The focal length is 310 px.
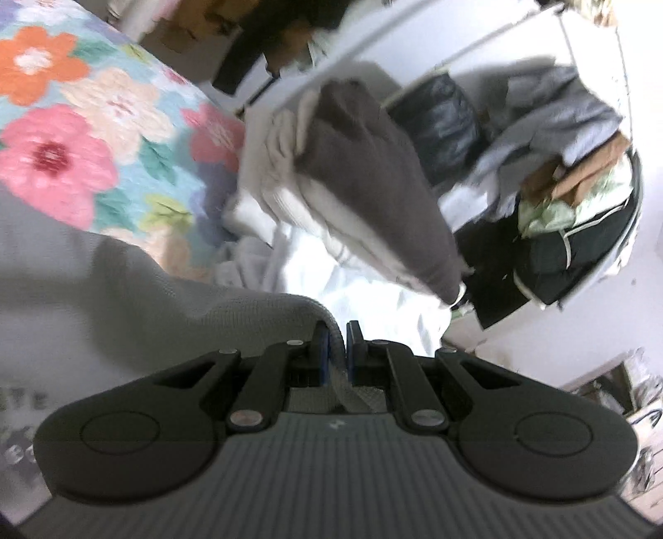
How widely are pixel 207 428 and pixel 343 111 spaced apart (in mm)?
381

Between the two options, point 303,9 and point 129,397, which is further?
point 303,9

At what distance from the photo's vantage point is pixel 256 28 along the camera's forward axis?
523 millimetres

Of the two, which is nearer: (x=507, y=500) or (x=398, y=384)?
(x=507, y=500)

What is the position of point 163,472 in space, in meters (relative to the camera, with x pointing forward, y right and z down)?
(0.043, -0.033, 0.040)

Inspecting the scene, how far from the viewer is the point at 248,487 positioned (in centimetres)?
4.3

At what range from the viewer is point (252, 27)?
0.520 m

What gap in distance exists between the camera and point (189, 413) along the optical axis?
2.39 inches

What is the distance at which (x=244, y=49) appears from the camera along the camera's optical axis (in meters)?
0.557

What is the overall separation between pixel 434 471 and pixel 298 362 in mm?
59

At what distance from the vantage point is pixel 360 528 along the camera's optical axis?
0.035 metres

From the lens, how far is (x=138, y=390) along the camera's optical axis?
6.4 cm

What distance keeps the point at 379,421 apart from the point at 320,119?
1.181 ft

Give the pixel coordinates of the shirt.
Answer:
(83,290)

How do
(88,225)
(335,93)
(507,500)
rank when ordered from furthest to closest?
(335,93) > (88,225) > (507,500)

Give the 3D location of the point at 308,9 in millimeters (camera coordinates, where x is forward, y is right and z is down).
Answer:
(500, -61, -560)

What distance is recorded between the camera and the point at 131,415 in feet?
0.183

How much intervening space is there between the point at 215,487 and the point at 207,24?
2.526 ft
